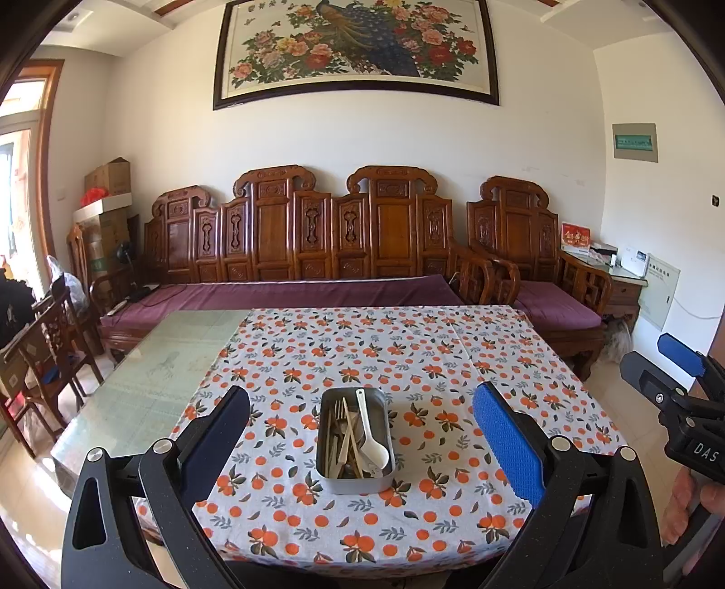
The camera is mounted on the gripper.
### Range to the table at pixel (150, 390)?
Maybe 550 millimetres.

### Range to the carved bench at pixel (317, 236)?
Maybe 1546 millimetres.

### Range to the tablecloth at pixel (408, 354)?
Maybe 728 millimetres.

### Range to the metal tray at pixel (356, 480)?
Maybe 352 millimetres.

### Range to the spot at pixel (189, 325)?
Maybe 860 millimetres.

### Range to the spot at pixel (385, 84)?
Maybe 1238 millimetres.

